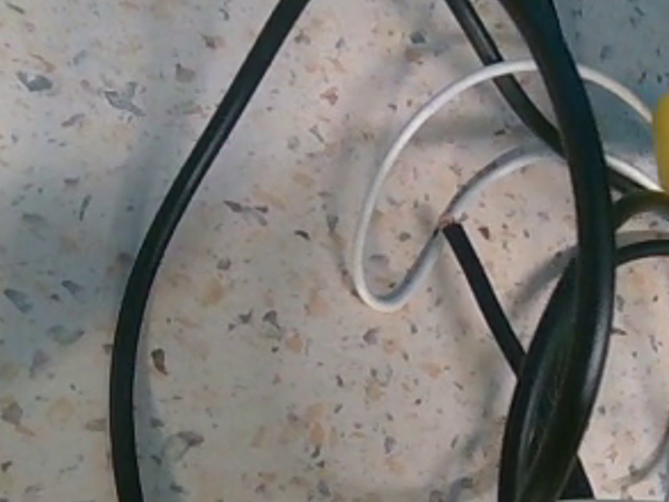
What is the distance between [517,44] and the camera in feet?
0.533

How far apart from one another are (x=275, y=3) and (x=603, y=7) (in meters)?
0.070

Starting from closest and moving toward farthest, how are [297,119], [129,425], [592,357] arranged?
[592,357]
[129,425]
[297,119]

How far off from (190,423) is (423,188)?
5.5cm

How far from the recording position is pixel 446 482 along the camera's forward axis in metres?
0.139

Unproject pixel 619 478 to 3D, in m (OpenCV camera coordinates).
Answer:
(0.050, 0.040, 0.152)

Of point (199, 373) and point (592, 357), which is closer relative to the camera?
point (592, 357)

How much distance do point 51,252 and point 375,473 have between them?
57 mm

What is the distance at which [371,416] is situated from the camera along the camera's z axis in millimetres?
136

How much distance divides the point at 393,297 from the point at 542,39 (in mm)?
63

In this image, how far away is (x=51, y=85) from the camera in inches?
4.99

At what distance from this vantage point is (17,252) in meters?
0.120

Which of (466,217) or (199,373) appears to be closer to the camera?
(199,373)

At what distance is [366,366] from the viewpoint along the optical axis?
13.7cm

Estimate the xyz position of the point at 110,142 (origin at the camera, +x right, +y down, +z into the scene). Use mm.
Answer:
(-32, -15, 128)

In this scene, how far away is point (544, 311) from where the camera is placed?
14.6cm

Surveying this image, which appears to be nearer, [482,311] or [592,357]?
[592,357]

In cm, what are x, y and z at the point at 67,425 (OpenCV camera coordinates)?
(-3.5, 2.3, 11.8)

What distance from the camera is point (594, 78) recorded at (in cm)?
16.5

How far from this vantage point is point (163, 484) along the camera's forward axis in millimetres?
121

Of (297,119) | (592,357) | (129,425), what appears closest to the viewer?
(592,357)

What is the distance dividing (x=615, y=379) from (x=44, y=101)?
0.344 feet

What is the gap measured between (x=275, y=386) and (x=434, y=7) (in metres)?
0.073
